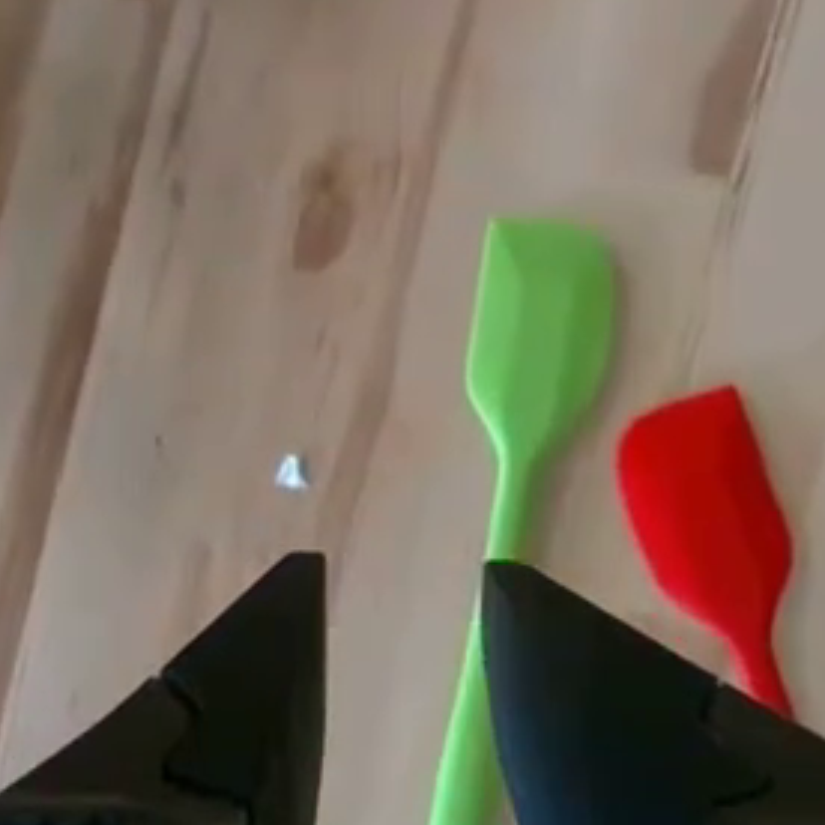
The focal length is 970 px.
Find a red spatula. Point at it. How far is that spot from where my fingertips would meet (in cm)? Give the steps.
Where the fingertips would meet: pixel (395, 611), depth: about 11.0 cm
Red spatula: pixel (709, 530), depth: about 26.9 cm
Ahead = object depth - fingertip depth = 26.9 - 11.0 = 15.9 cm
Right of the fingertips: about 10.3 cm
Down from the fingertips: about 0.6 cm
Straight-line distance = sqrt(ahead^2 + right^2 + down^2) = sqrt(15.9^2 + 10.3^2 + 0.6^2) = 19.0 cm
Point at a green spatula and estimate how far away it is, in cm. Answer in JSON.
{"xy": [518, 479], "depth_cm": 28.1}
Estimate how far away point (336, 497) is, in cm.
29.9
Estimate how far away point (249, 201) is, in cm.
30.5
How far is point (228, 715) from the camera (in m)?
0.069
